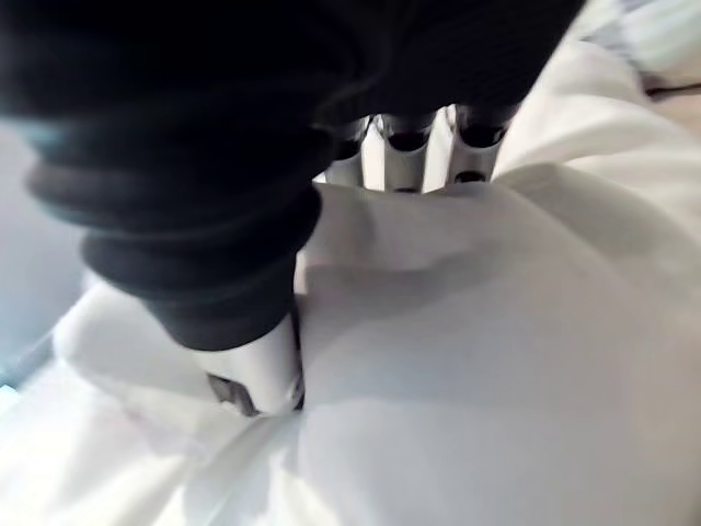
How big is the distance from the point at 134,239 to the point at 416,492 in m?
0.081

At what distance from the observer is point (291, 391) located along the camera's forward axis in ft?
0.326

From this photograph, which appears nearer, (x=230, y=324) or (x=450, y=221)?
(x=230, y=324)

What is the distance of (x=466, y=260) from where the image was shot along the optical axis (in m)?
0.110

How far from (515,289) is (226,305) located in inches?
3.33

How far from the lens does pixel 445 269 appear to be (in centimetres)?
10.8

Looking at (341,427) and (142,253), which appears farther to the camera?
(341,427)

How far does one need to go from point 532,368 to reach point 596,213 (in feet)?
0.256

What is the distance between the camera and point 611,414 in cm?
9.1

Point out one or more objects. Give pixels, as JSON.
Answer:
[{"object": "white cloth", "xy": [492, 361]}]

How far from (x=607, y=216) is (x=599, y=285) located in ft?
0.128

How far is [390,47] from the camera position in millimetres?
58

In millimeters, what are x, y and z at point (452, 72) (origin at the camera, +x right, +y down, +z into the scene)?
(27, -47, 79)

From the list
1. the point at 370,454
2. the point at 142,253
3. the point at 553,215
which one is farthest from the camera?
the point at 553,215

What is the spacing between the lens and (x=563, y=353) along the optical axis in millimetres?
97

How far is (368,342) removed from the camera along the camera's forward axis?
0.098m

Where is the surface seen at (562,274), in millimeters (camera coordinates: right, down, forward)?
(72, -2, 110)

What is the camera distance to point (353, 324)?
0.101 m
